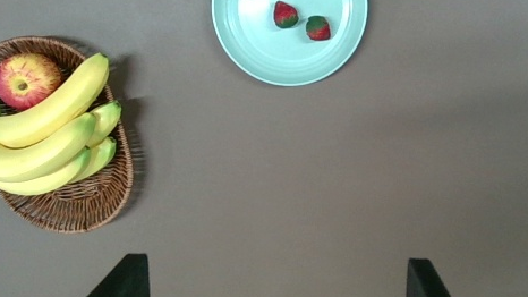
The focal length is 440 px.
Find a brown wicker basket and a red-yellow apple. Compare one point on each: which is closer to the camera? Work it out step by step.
Brown wicker basket: at (77, 205), depth ≈ 63.2 cm
Red-yellow apple: at (26, 78), depth ≈ 54.0 cm
Comparison: 54.0 < 63.2
Closer to the camera: red-yellow apple
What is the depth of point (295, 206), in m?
0.644
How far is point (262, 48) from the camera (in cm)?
59.1
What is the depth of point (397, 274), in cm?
66.4
